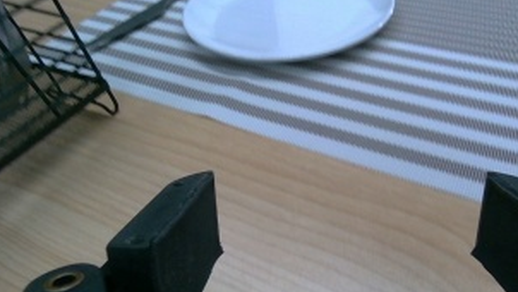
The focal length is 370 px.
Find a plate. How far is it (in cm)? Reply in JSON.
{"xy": [268, 14], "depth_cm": 36.9}
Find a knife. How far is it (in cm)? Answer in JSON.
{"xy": [155, 9], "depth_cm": 39.1}
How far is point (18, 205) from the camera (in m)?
0.23
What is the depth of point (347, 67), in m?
0.31
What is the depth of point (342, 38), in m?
0.33
